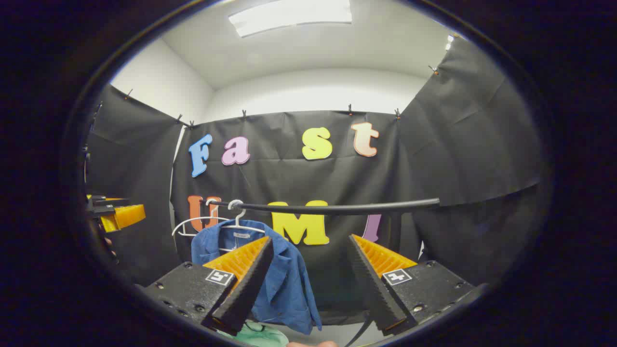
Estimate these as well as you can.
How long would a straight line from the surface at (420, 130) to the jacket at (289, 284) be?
111.4 cm
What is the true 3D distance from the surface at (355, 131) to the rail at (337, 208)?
91.4 cm
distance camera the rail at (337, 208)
24.8 cm
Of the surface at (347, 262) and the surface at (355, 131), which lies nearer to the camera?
The surface at (347, 262)
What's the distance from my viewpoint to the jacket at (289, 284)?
37.3 cm
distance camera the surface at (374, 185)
91.0 cm
